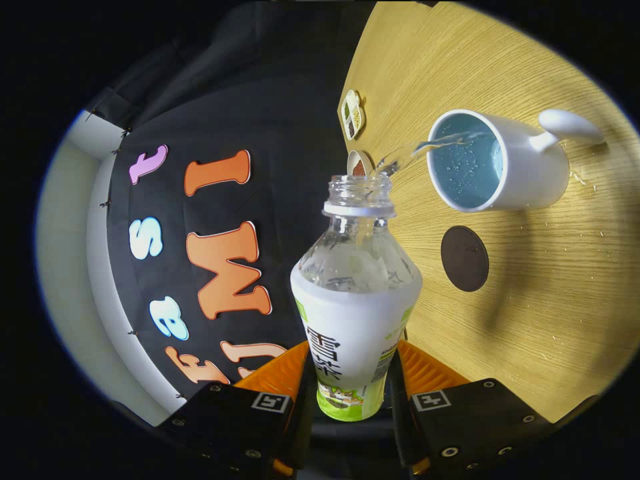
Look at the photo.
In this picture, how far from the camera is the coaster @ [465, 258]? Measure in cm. 27.5
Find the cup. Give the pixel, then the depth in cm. [523, 175], 9.6 centimetres
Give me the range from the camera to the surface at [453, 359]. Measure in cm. 30.9
